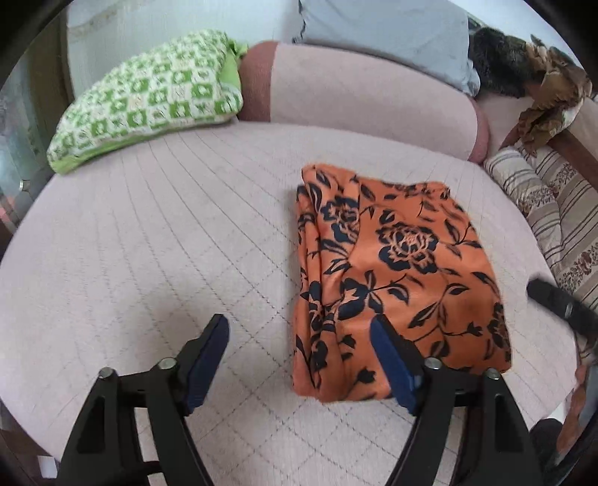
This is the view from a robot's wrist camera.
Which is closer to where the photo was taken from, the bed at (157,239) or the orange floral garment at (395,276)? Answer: orange floral garment
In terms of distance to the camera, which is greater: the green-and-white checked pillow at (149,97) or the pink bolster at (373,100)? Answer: pink bolster
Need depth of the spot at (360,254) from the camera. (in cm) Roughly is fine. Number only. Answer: 20
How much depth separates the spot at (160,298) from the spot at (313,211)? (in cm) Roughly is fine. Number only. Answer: 6
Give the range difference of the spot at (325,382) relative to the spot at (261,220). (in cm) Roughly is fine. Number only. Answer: -12
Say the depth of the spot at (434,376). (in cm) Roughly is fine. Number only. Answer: 6
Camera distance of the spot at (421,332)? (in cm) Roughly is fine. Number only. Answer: 17
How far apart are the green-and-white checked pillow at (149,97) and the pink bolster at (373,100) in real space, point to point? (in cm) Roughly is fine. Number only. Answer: 51
